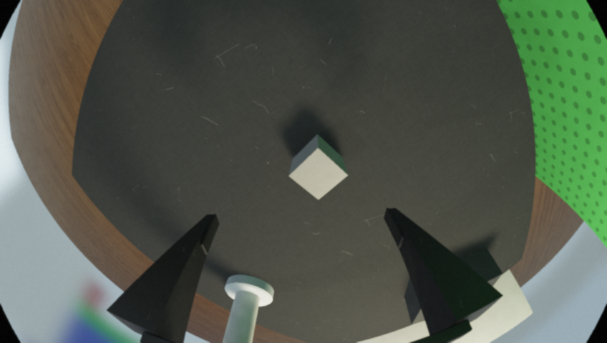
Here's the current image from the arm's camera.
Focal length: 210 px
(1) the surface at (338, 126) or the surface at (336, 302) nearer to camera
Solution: the surface at (338, 126)
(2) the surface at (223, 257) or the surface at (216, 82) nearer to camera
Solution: the surface at (216, 82)
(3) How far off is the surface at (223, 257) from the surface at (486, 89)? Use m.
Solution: 0.427 m
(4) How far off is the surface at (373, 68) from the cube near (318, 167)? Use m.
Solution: 0.102 m
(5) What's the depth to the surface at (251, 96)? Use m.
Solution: 0.177 m
